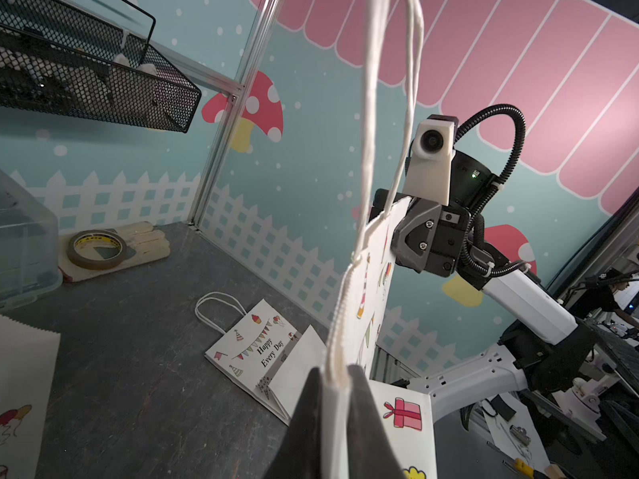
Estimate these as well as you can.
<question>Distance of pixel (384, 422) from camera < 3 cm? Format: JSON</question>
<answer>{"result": false}</answer>
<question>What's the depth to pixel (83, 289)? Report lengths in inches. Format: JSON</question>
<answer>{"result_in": 21.3}</answer>
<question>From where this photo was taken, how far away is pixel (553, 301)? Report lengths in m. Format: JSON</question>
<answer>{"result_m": 0.408}</answer>
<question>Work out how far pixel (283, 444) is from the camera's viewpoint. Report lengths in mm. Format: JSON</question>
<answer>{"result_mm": 66}</answer>
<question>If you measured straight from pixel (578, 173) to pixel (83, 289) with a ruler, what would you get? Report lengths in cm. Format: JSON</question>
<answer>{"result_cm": 107.6}</answer>
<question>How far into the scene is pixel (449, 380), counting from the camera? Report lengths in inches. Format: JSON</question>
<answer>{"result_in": 19.6}</answer>
